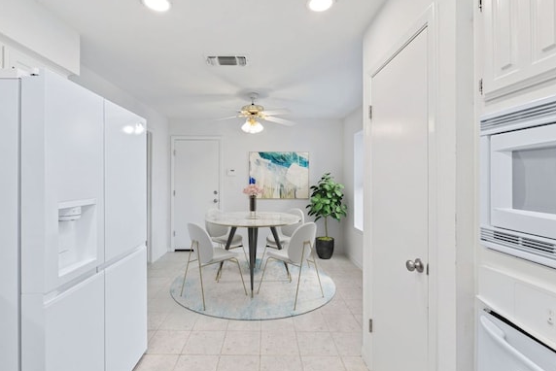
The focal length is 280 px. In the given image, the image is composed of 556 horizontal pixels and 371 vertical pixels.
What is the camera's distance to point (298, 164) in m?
5.00

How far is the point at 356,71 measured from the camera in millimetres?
2810

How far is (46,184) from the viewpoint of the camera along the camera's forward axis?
1.05m

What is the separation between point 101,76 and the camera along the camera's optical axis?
9.37ft

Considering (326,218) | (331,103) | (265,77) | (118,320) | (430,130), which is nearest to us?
(430,130)

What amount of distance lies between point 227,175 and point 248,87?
206cm

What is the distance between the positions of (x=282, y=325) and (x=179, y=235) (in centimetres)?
307

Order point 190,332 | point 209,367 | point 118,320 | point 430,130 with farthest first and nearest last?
point 190,332 → point 209,367 → point 118,320 → point 430,130

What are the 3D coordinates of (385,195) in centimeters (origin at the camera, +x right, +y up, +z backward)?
(64, -6, -171)

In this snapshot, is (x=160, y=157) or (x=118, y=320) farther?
(x=160, y=157)

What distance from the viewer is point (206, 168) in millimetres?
4948

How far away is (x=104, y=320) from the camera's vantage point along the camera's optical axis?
1.46 meters

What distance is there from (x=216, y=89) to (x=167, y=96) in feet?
2.50

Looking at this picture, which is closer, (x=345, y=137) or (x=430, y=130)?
(x=430, y=130)

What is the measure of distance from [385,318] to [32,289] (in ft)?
5.76

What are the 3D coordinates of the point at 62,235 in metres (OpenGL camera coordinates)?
(-0.95, -0.22, -1.20)

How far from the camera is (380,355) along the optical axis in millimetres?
1779

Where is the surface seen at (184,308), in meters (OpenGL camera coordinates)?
(-0.94, -1.23, -2.80)

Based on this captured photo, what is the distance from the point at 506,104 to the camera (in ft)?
2.99

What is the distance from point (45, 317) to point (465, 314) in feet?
5.27

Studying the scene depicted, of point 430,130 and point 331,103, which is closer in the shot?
point 430,130

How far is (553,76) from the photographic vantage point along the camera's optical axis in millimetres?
756

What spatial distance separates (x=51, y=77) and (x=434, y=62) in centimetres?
157
